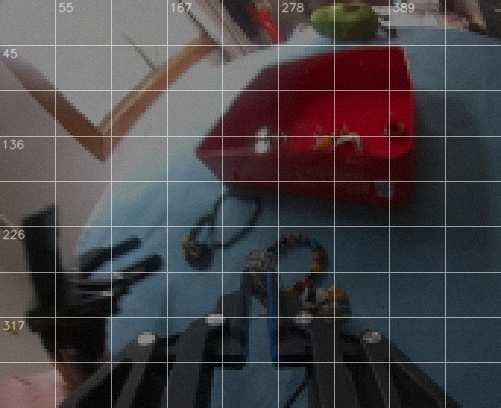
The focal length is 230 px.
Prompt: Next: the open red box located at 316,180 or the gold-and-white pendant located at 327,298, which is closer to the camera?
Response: the gold-and-white pendant

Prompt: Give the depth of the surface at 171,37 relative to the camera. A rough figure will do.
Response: about 149 centimetres

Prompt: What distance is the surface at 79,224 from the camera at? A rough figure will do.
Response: about 117 centimetres

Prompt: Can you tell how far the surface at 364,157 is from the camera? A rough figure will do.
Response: about 14 centimetres

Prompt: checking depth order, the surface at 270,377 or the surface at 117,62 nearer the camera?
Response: the surface at 270,377

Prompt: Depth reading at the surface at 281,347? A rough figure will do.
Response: about 6 centimetres

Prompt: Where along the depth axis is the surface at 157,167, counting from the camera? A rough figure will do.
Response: about 51 centimetres

